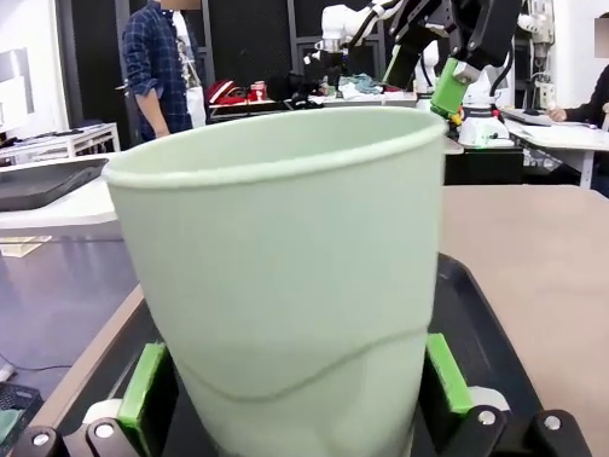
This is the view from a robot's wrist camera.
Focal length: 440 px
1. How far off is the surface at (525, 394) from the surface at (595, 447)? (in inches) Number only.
2.1
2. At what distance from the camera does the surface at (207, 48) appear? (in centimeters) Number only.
430.3
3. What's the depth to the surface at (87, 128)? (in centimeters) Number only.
375.4
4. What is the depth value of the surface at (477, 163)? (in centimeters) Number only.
152.4
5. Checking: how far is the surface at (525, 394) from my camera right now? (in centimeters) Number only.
20.9
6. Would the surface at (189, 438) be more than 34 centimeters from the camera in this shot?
No.
